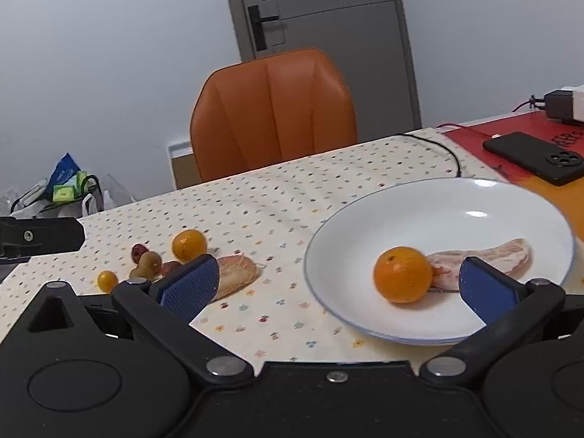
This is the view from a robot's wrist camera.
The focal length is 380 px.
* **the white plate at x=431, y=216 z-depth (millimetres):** 349
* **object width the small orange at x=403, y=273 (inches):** 1.7
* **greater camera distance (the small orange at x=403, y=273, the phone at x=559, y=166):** phone
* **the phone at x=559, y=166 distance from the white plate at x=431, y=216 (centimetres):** 19.4
